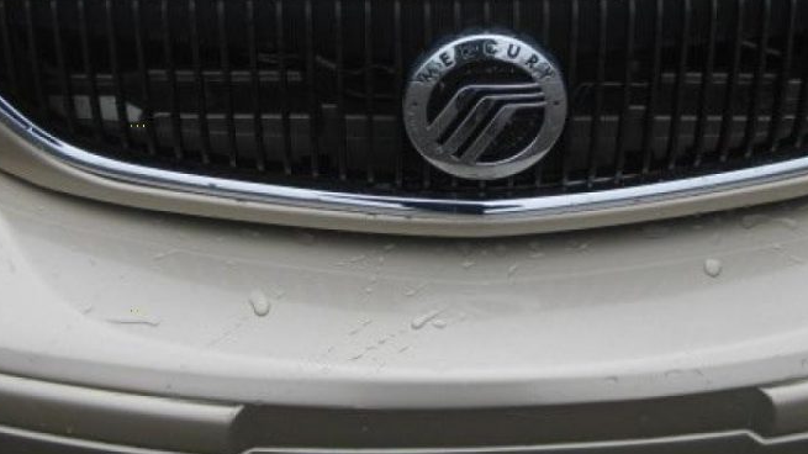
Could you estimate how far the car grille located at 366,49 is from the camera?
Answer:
Somewhere near 99.2 centimeters.
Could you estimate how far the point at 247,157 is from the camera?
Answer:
Somewhere near 104.8 centimeters.
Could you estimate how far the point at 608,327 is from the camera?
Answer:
Somewhere near 101.7 centimeters.
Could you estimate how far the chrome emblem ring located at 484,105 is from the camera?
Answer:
Somewhere near 98.9 centimeters.
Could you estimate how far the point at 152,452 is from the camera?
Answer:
Somewhere near 102.3 centimeters.
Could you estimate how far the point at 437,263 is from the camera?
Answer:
Somewhere near 105.0 centimeters.
